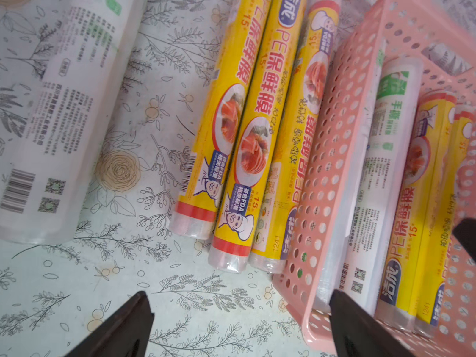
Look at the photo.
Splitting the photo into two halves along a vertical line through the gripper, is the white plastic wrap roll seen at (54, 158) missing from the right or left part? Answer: right
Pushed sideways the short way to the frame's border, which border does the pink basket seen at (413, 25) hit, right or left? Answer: right
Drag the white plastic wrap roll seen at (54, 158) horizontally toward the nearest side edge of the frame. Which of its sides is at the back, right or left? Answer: right
